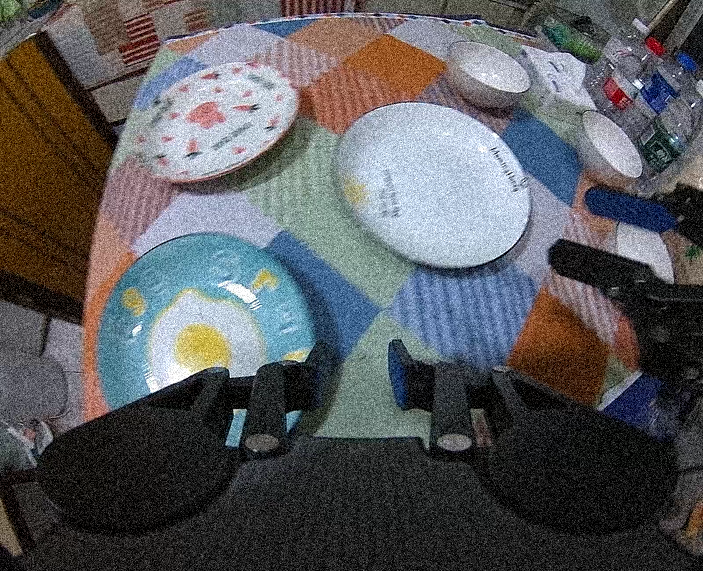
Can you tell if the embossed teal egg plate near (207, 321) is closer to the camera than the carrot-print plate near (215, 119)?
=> yes
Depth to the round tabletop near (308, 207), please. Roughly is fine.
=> 31 cm
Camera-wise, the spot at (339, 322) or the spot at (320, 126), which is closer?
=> the spot at (339, 322)
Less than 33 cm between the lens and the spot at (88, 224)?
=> no
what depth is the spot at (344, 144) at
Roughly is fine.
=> 31 cm
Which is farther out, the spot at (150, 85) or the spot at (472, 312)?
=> the spot at (150, 85)
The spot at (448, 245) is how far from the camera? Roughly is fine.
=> 30 cm
